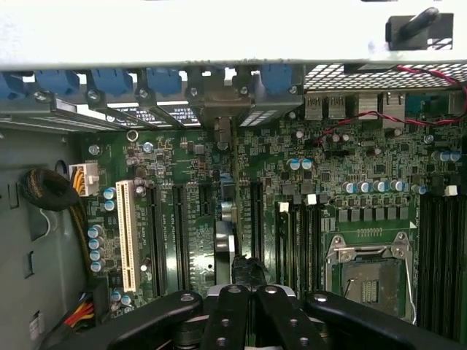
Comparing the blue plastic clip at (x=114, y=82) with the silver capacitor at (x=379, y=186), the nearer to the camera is the blue plastic clip.
